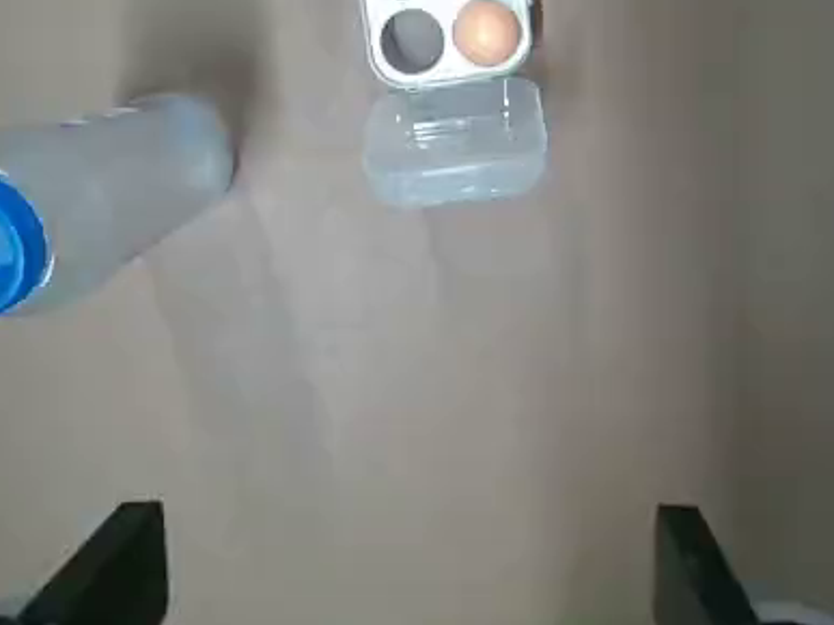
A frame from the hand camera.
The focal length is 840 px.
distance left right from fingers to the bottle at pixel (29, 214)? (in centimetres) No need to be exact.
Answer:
17 cm to the left
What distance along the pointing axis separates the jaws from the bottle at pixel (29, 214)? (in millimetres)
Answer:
193 mm
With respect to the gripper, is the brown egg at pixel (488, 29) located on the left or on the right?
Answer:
Right
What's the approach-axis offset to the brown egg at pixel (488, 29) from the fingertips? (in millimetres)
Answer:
358 mm
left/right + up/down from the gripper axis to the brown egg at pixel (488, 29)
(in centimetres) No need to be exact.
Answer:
2 cm to the right, then 14 cm up
